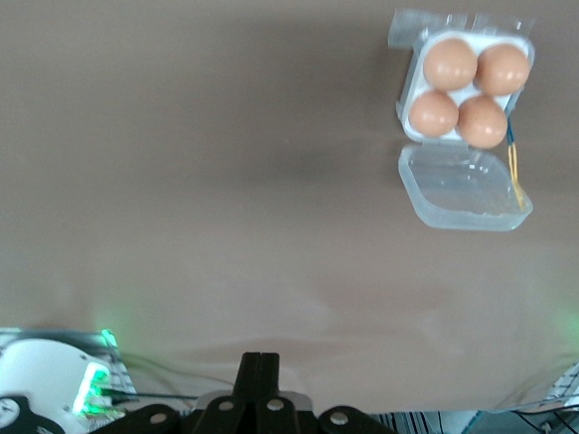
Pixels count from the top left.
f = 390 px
Q1. How far does the box lie from the point of view of this shot? In cm, please. Use a full sentence. Don't guess: give not visible if it isn't shown.
A1. The box appears at a camera distance of 37.3 cm.

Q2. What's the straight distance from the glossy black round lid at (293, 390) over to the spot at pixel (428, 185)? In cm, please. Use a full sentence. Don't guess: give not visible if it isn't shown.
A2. not visible

Q3. Locate the open lid and estimate the distance from the camera (cm). Don't guess: give not visible if it isn't shown.
A3. (465, 190), 38.3 cm

Q4. Which of these two is further from the camera: the spot at pixel (245, 132), the spot at pixel (212, 245)? Use a full sentence.
A4. Comparing the spot at pixel (245, 132) with the spot at pixel (212, 245), the object at greater depth is the spot at pixel (212, 245).

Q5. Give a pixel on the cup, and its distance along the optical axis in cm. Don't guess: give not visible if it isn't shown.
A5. not visible

